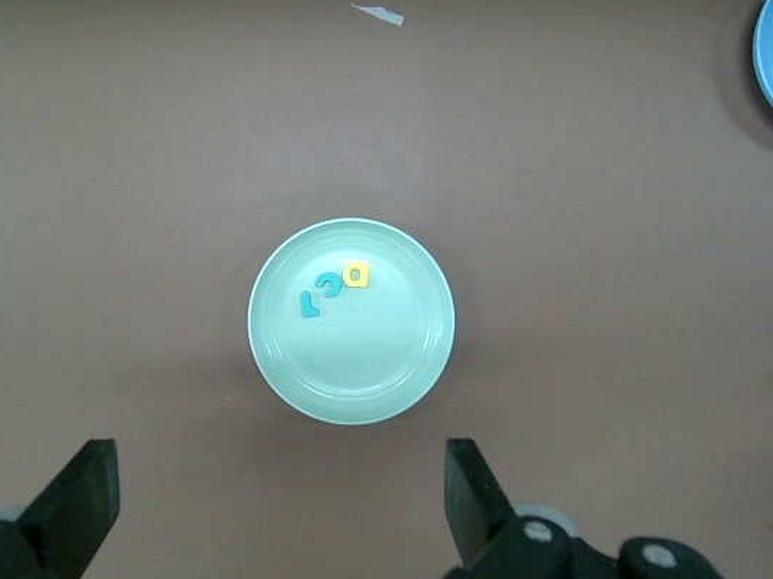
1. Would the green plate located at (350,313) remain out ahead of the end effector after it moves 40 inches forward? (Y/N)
N
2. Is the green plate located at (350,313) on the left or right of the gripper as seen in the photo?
right
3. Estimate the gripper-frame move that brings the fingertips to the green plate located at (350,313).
right by 1.6 inches, down by 1.7 inches and forward by 15.1 inches
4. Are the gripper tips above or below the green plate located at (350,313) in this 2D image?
below
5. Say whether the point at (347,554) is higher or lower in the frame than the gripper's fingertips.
lower
